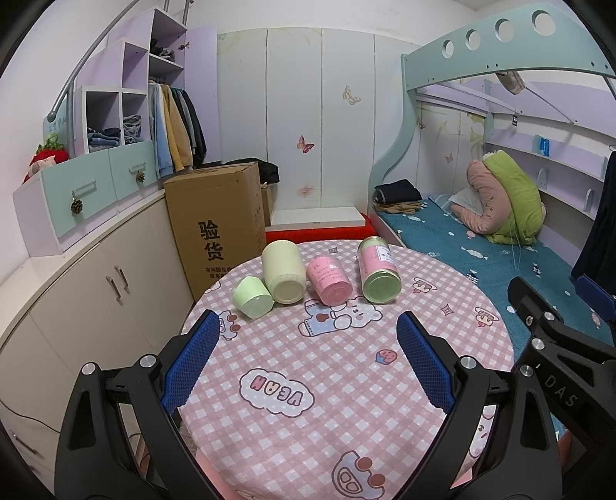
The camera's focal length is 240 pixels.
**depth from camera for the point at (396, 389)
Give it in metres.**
0.243

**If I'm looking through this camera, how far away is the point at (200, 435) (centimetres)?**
18.5

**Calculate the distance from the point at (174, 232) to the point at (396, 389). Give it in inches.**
47.3

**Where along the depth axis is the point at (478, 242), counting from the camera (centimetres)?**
117.6

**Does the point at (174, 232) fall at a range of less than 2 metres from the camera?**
yes

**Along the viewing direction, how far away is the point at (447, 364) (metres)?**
0.067

